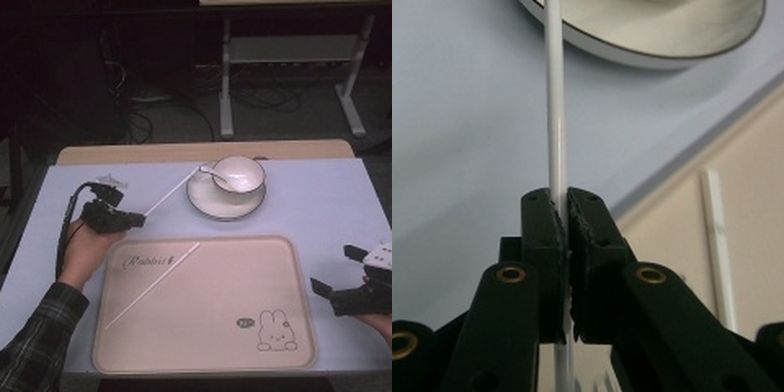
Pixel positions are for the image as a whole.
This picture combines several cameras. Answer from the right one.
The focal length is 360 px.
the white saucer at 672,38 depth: 25cm.
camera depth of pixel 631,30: 24cm.
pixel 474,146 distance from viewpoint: 18cm.
